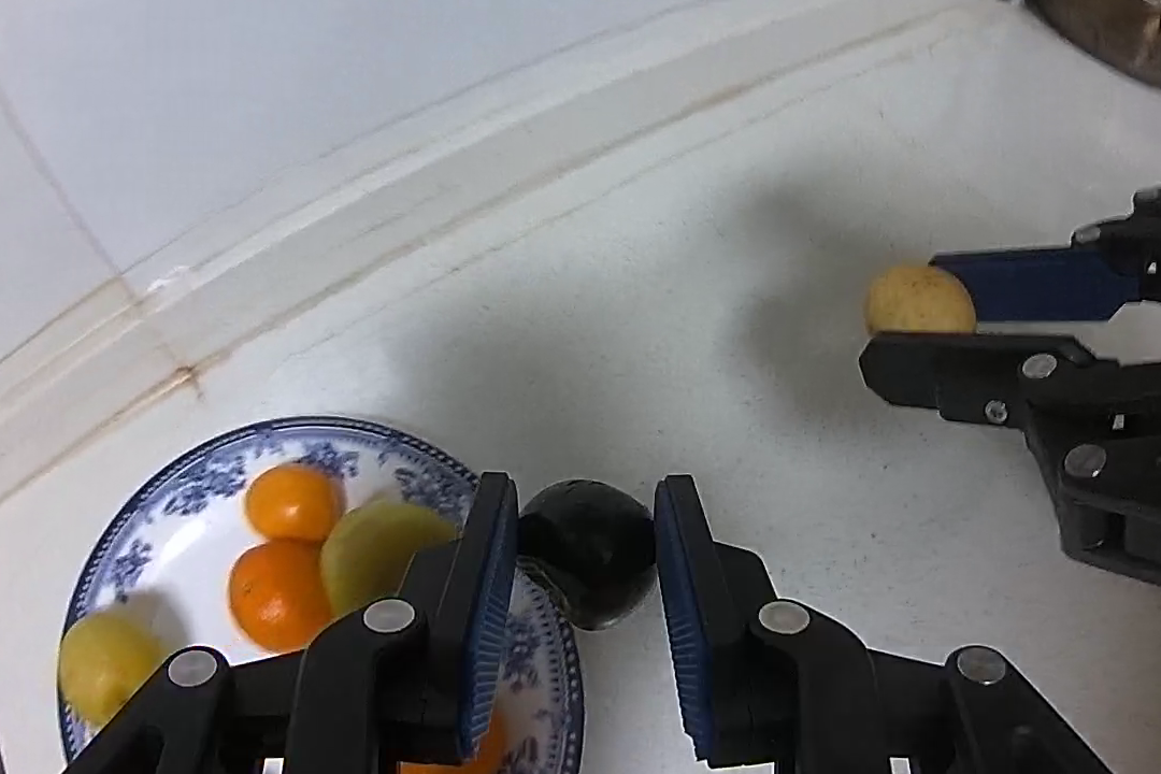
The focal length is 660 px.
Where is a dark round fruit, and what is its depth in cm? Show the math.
Location: (590, 554)
Opposite edges: (544, 587), (640, 503)
Size in the image = √((640 - 544)² + (587 - 503)²) = 128 px
True size ≈ 2.6 cm
Distance = focal length · true size / size in the image = 660 · 2.6 / 128 = 13.4 cm
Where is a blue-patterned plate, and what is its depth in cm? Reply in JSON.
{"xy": [163, 511], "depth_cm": 23.4}
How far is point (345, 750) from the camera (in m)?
0.056
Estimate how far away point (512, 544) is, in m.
0.117
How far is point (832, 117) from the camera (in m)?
0.373
